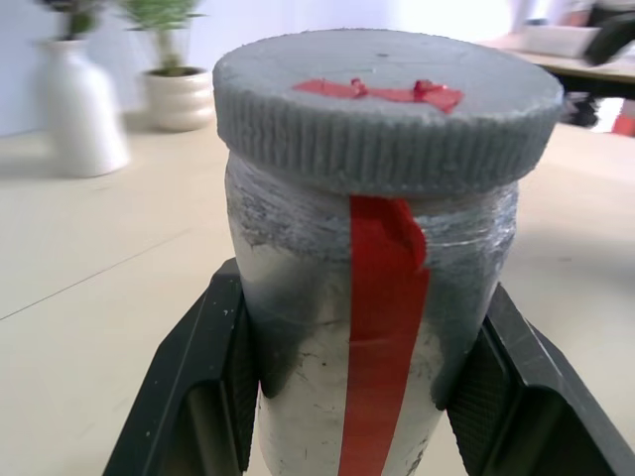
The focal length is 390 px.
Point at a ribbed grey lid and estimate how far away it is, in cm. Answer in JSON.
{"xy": [373, 146], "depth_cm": 5.2}
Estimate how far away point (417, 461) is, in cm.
8.5
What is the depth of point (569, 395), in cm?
5.7
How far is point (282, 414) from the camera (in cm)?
7.5
